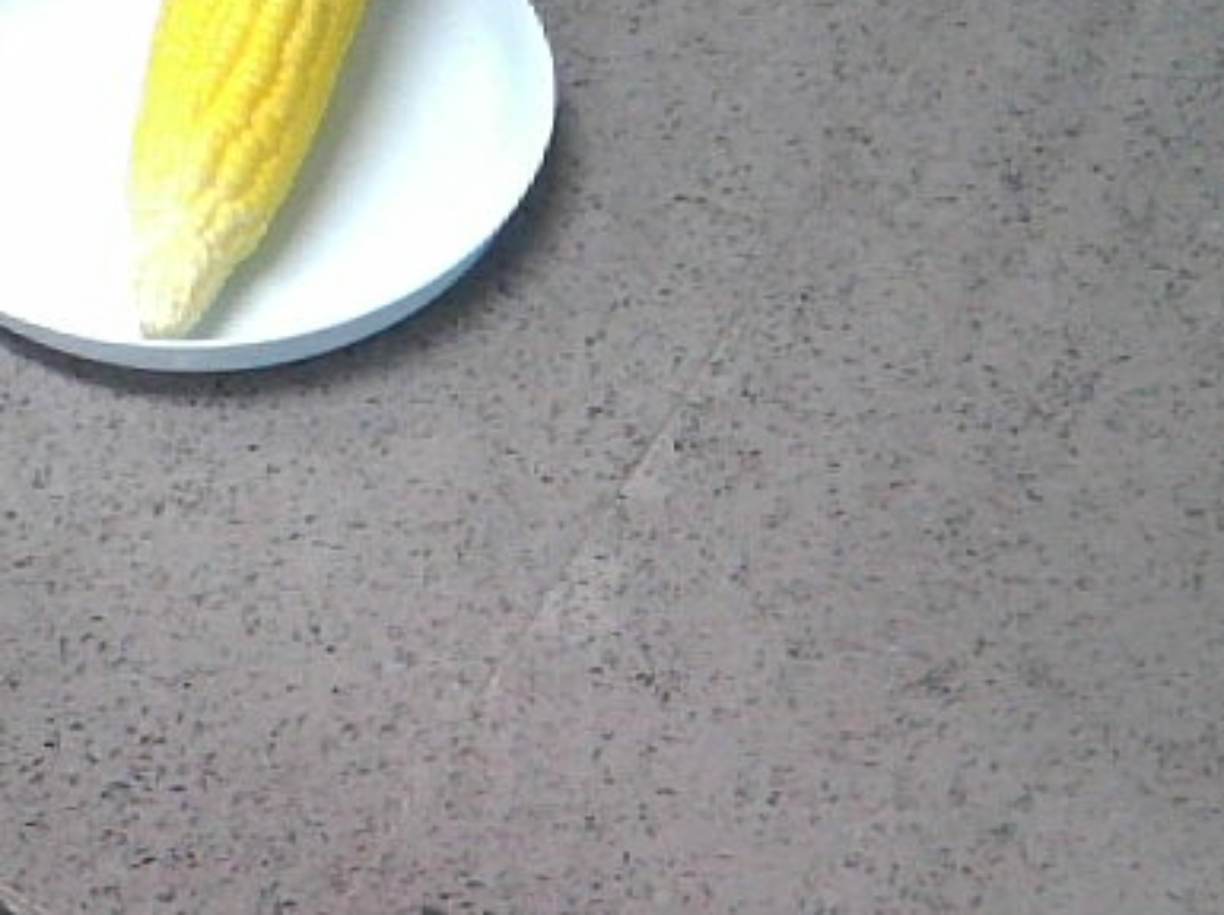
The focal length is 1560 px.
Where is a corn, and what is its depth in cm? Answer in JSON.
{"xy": [262, 7], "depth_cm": 38.3}
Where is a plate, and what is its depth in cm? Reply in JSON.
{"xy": [1, 58], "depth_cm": 43.6}
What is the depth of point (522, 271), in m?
0.40
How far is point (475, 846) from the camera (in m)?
0.32
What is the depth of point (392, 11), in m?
0.45
